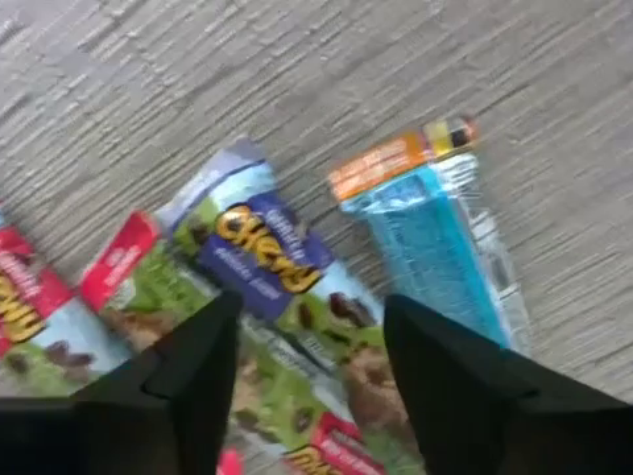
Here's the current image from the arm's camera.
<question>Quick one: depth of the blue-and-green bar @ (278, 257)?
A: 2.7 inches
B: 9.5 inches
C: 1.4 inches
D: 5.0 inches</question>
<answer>D: 5.0 inches</answer>
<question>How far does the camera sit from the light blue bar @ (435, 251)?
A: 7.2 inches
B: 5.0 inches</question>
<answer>B: 5.0 inches</answer>
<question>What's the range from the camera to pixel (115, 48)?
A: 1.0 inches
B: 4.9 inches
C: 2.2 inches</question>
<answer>B: 4.9 inches</answer>
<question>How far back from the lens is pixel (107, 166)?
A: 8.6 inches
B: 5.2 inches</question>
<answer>B: 5.2 inches</answer>
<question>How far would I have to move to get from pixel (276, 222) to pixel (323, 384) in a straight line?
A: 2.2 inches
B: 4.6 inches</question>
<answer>A: 2.2 inches</answer>
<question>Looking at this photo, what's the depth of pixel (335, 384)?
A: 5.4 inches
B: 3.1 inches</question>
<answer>A: 5.4 inches</answer>
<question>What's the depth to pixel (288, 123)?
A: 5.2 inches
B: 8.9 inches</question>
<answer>A: 5.2 inches</answer>
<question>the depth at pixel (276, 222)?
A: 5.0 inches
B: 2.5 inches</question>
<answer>A: 5.0 inches</answer>
